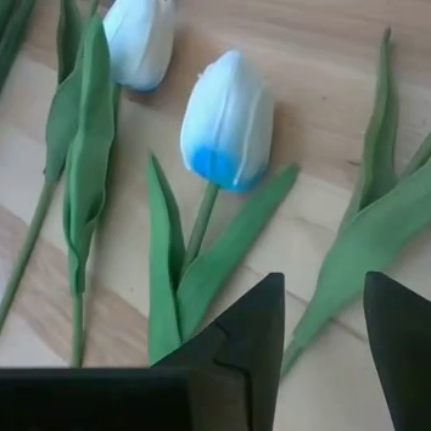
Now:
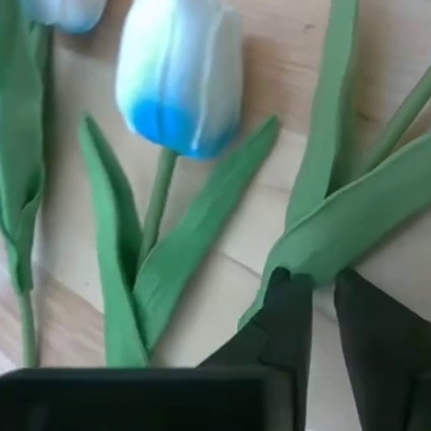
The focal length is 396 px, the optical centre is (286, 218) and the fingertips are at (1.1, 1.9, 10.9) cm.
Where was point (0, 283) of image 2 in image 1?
[55, 288]
